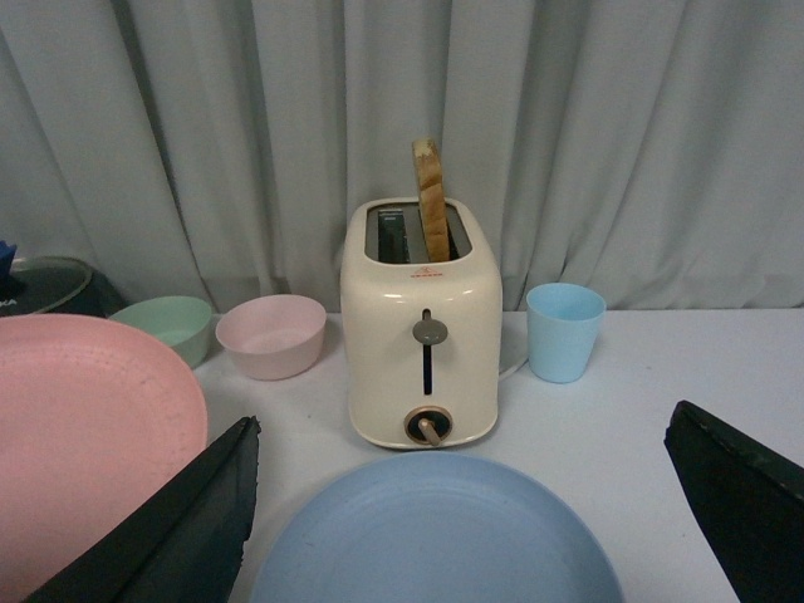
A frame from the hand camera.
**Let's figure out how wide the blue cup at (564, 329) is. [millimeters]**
about 64 mm

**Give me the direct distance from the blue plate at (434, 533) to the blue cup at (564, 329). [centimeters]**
about 21.2 cm

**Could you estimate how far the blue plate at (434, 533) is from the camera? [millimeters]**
about 351 mm

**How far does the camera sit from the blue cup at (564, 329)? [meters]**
about 0.452 m

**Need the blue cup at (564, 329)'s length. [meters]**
about 0.100 m

